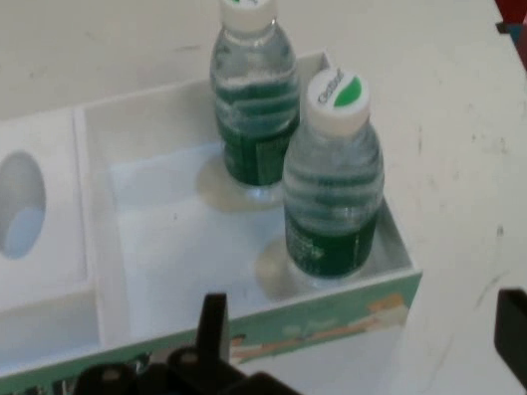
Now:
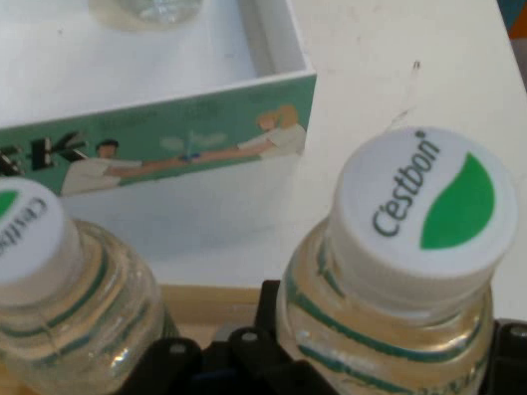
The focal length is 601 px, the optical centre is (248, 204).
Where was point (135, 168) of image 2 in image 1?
[256, 350]
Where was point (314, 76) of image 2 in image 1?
[420, 273]
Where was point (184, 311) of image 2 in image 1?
out of view
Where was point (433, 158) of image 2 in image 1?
out of view
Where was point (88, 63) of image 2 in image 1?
[202, 243]
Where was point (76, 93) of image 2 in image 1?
[194, 273]
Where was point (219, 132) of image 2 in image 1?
[333, 318]
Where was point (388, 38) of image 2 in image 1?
[469, 205]
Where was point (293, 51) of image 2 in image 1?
[396, 245]
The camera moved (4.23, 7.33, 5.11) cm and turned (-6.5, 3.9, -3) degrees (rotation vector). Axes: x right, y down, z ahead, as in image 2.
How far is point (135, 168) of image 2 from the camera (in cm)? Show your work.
In image 1: (256, 350)
Lens distortion: small
With the camera's turn undone = (256, 350) rotated by (6.5, -3.9, 3) degrees = (210, 279)
Disparity in y = 279 − 168 = 111 px
Pixels from centre = 279 − 204 = 75 px
Depth = (focal length × move down − pixels from centre × move ahead) / disparity = (601 × 7.33 − 75 × 5.11) / 111 = (4405.33 − 383.25) / 111 = 4022.08 / 111 = 36.2 cm
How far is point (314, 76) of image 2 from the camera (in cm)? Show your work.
In image 1: (420, 273)
Lens distortion: small
With the camera's turn undone = (420, 273) rotated by (6.5, -3.9, 3) degrees = (373, 212)
Disparity in y = 212 − 76 = 136 px
Pixels from centre = 212 − 204 = 8 px
Depth = (focal length × move down − pixels from centre × move ahead) / disparity = (601 × 7.33 − 8 × 5.11) / 136 = (4405.33 − 40.88) / 136 = 4364.45 / 136 = 32.1 cm
